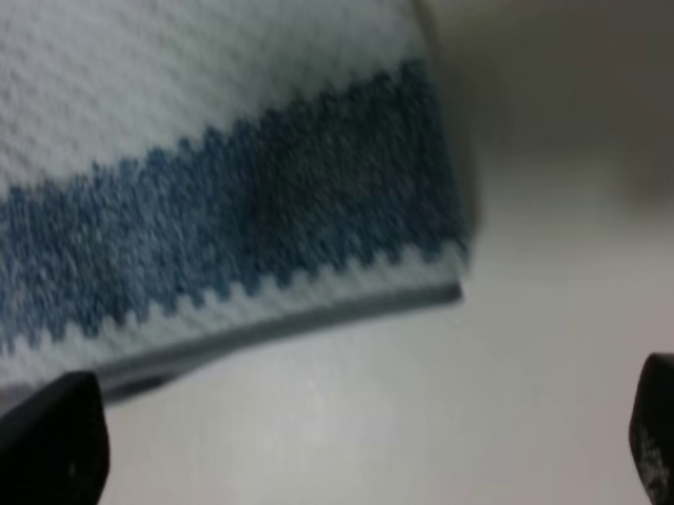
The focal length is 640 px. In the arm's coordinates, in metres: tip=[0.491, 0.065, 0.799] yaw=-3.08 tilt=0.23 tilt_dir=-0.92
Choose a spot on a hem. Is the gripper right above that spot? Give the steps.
Hem: pixel (295, 320)
Going straight down, the gripper lands at: (380, 315)
Error right in the image: about -0.025 m
Error up in the image: about -0.002 m
Image right, in the arm's axes = (cos(yaw), sin(yaw)) = (cos(-3.08), sin(-3.08)) = (-0.998, -0.062)
Image up, in the arm's axes = (-sin(yaw), cos(yaw)) = (0.062, -0.998)
Move = error right * image right + error up * image up = -0.025 * (-0.998, -0.062) + (-0.002) * (0.062, -0.998) = (0.025, 0.004) m
Target = tip + move = (0.491, 0.065) + (0.025, 0.004) = (0.516, 0.069) m
Distance to move = sqrt(0.025^2 + 0.004^2) = 0.025 m
Lined up (within 0.02 m)? 0.025 >= 0.02, so no
